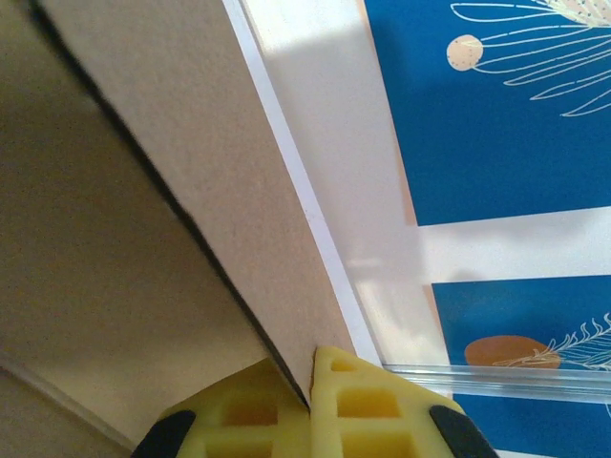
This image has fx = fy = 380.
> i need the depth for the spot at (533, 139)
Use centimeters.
Approximately 43.1cm.
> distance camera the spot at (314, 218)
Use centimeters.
52.9cm.
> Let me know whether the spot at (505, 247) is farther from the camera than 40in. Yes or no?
No.
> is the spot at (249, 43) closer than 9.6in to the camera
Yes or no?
No.
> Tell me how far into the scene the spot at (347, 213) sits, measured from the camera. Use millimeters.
Close to 570mm.
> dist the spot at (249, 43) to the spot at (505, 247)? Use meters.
I'd say 0.439m.
